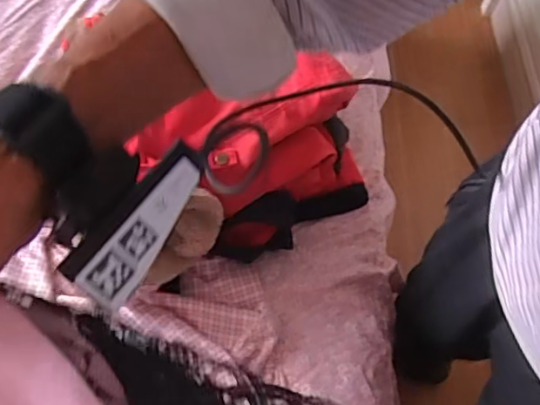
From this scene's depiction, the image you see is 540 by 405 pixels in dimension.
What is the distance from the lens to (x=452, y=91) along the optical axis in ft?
4.729

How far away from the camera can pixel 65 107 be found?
0.690ft

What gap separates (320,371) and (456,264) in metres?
0.211

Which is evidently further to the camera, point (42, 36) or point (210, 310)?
point (42, 36)

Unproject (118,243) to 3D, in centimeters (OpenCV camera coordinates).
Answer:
(-5.8, 1.5, 21.7)

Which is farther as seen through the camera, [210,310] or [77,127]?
[210,310]

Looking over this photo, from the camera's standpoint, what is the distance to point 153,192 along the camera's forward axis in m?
0.221

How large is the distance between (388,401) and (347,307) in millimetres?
114

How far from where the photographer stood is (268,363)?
691 millimetres

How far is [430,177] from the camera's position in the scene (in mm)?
1595

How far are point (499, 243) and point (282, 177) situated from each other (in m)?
0.290

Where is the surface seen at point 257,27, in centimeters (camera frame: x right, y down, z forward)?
(-0.6, -8.4, 27.4)

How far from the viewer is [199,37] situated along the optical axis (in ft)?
0.845

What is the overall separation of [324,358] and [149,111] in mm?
519

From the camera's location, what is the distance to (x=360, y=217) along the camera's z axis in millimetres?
837

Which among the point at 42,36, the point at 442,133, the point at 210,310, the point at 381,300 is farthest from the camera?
the point at 442,133

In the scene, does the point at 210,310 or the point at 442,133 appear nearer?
the point at 210,310

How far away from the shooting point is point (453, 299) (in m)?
0.604

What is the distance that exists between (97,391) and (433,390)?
1138 mm

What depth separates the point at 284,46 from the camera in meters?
0.290

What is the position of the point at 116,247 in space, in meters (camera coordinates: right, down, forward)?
(-0.058, 0.017, 0.217)

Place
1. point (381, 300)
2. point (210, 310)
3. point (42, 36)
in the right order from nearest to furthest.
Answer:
point (210, 310) < point (381, 300) < point (42, 36)

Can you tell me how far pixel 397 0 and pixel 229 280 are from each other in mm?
482
